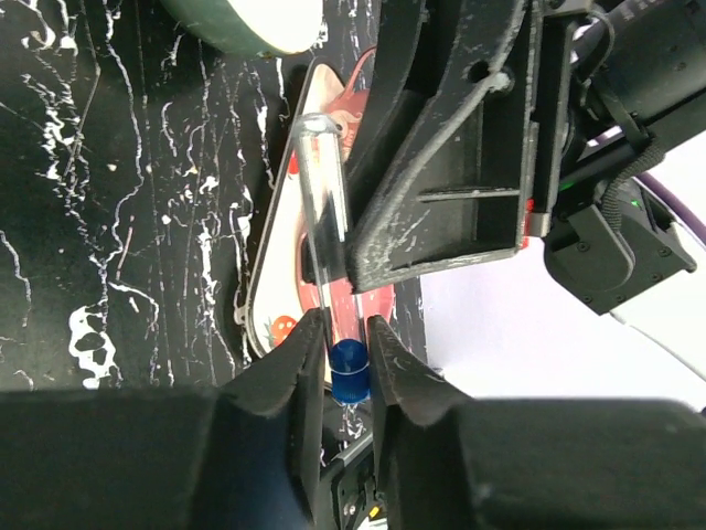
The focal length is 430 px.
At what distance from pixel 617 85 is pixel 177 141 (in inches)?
11.12

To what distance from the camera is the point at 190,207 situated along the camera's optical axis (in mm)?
326

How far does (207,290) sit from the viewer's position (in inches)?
13.20

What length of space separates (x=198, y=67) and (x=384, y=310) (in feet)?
1.151

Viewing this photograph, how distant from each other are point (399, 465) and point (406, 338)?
62.1cm

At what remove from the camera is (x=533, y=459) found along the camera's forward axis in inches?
1.24

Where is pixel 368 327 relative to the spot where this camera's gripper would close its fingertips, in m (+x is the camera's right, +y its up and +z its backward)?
(0.006, 0.002, 0.018)

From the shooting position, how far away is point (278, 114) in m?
0.432

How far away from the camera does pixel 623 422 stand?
0.033 metres

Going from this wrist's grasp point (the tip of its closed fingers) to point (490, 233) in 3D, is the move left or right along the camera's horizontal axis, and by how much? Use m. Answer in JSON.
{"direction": "right", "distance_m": 0.054}

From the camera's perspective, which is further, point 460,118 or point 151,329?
point 151,329

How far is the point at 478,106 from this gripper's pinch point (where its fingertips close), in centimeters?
9.1

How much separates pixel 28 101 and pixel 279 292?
23.2cm

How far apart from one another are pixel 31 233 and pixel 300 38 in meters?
0.238

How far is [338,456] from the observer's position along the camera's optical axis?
483mm

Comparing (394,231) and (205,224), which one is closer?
(394,231)

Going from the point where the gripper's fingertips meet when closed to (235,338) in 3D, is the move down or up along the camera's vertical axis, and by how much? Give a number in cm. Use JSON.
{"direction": "down", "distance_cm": 3.8}

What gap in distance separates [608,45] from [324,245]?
17.0cm

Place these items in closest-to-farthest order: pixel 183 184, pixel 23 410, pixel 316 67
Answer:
pixel 23 410 → pixel 183 184 → pixel 316 67

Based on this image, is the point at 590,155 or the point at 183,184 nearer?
the point at 590,155

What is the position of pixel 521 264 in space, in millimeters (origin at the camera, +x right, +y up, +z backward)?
(286, 8, -736)

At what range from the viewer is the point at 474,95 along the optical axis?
0.133 metres

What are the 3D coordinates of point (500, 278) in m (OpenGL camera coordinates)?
(0.256, -0.017, -0.756)

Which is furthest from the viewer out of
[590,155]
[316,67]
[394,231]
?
[316,67]

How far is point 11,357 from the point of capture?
21.8 centimetres

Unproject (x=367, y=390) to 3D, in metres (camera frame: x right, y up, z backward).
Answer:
(0.004, -0.036, -0.128)

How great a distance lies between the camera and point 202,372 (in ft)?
1.062
